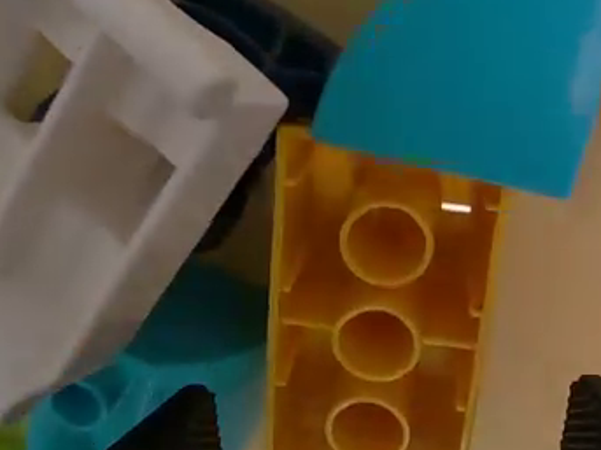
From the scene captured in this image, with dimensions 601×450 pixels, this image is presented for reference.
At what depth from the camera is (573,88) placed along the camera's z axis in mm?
72

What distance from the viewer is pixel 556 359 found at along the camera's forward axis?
125 mm

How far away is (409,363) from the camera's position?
0.330ft

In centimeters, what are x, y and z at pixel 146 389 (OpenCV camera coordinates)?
(-2.2, 2.4, 10.6)

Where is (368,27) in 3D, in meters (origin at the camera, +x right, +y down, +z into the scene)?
(0.008, -0.023, 0.076)

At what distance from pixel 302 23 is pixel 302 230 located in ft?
0.107

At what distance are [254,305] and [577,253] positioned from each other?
0.058 m

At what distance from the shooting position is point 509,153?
0.076 meters

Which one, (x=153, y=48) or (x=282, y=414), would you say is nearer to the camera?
(x=153, y=48)

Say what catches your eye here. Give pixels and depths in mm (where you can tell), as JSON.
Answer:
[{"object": "white rack", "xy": [104, 23]}, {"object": "orange block", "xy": [375, 344], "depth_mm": 106}, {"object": "blue curved block", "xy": [480, 58], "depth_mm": 74}]

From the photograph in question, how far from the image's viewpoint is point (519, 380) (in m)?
0.128

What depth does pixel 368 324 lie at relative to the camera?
0.108m

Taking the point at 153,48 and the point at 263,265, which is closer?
the point at 153,48

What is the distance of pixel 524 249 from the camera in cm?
11.7

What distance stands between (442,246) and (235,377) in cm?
4.1

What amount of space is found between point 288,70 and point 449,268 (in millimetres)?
37

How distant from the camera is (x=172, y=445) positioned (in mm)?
80

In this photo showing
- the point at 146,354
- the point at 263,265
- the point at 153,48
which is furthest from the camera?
the point at 263,265
